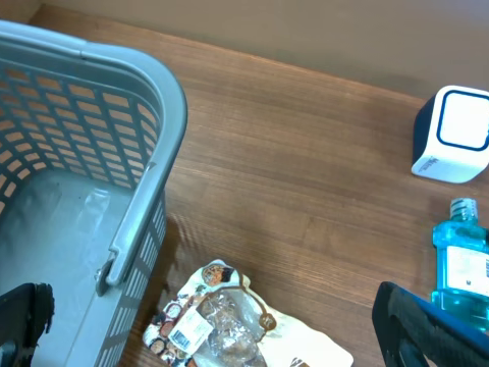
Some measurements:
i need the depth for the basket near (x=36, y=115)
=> 376 millimeters.
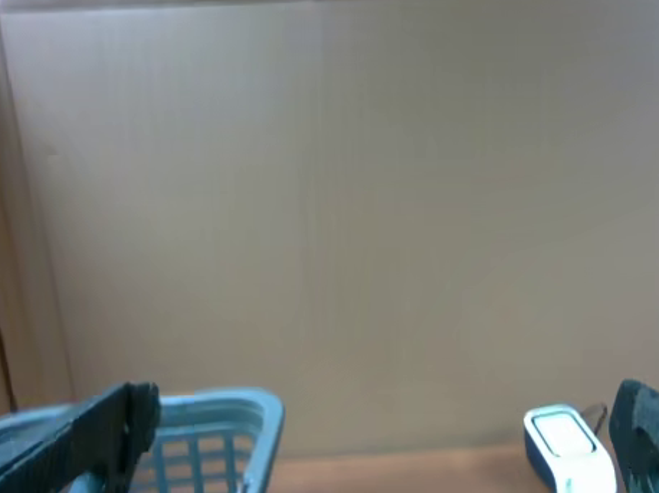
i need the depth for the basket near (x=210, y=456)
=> 457 millimeters.
